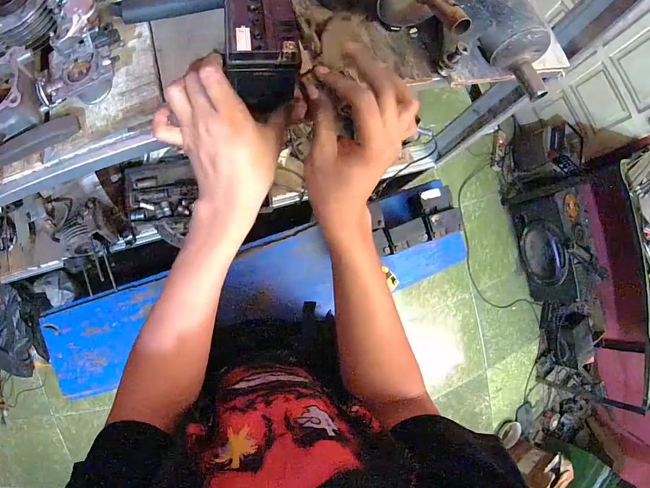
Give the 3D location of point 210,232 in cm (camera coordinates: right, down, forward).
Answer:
(-10.4, -1.0, 32.3)

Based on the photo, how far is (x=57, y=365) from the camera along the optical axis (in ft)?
2.601

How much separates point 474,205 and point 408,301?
1.820 feet

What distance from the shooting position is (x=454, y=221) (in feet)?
3.213

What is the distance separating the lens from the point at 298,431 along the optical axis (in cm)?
29.1

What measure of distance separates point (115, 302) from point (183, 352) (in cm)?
66.5

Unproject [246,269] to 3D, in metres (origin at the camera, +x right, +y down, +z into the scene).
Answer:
(-0.204, 0.067, 0.944)

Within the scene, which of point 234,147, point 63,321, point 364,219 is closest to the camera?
point 234,147

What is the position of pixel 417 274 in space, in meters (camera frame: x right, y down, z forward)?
(0.266, 0.084, 1.021)

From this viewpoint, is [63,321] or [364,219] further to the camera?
[63,321]

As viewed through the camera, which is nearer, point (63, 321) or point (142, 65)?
point (142, 65)

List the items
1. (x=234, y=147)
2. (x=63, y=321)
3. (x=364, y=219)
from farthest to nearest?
1. (x=63, y=321)
2. (x=364, y=219)
3. (x=234, y=147)

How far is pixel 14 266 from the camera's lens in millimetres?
767

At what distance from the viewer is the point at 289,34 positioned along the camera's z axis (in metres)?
0.300

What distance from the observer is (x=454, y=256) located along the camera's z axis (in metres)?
1.064

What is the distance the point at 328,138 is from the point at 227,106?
0.088m

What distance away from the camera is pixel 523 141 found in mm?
1629

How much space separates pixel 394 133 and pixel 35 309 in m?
1.354

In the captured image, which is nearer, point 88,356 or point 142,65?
point 142,65

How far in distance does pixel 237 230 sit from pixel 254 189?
0.135ft

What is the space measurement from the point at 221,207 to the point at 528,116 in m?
1.794

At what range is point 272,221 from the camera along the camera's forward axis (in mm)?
917

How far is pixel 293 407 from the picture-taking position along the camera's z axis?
32.1 centimetres
